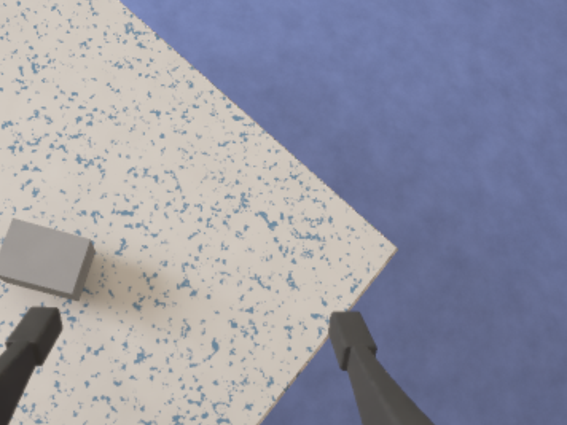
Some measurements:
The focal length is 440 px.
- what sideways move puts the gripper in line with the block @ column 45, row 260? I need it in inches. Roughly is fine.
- Close to 3 inches left.
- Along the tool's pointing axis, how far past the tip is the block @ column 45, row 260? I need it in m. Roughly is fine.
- That'd be 0.05 meters.
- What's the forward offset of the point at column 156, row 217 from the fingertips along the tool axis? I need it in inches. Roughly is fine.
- 4 inches more.
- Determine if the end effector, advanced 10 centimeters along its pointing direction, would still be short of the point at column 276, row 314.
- Nope.
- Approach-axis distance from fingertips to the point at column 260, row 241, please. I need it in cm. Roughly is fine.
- 9 centimeters.
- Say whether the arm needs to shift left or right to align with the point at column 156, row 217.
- Hmm, left.
